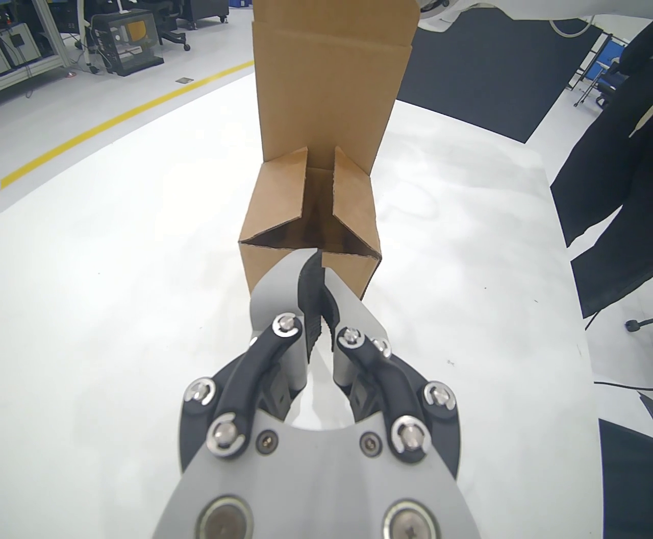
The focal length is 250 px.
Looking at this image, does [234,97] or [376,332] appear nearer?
[376,332]

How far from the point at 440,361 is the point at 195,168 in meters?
0.337

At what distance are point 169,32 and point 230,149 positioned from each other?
11.722 ft

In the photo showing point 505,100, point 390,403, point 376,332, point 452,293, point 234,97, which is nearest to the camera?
point 390,403

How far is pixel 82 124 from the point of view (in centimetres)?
144.8

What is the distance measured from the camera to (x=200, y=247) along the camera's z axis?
23.1 cm

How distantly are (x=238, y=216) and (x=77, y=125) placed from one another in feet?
6.845

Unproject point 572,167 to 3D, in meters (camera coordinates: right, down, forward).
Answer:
(0.664, -0.274, 0.580)

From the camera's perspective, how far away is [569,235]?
68.1 centimetres

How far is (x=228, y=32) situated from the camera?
3008 millimetres

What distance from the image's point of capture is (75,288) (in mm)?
194

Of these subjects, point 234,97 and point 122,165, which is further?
point 234,97

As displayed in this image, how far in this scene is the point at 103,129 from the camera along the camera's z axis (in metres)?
1.430

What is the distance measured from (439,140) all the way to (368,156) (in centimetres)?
33.8

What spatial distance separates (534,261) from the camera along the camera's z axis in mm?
265

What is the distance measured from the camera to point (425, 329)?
0.667 ft

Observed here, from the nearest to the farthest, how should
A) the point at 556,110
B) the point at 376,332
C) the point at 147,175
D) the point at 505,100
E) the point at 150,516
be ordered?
the point at 376,332 → the point at 150,516 → the point at 147,175 → the point at 505,100 → the point at 556,110

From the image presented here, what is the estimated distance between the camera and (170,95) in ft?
5.813

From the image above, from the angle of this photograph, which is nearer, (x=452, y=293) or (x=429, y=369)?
(x=429, y=369)

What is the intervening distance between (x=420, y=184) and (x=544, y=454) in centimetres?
30.3

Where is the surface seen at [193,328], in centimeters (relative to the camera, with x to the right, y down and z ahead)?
(-9.6, 4.4, 18.5)

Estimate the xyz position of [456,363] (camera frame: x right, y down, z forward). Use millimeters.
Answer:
(109, 72, 188)

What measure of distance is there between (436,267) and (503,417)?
0.446 feet
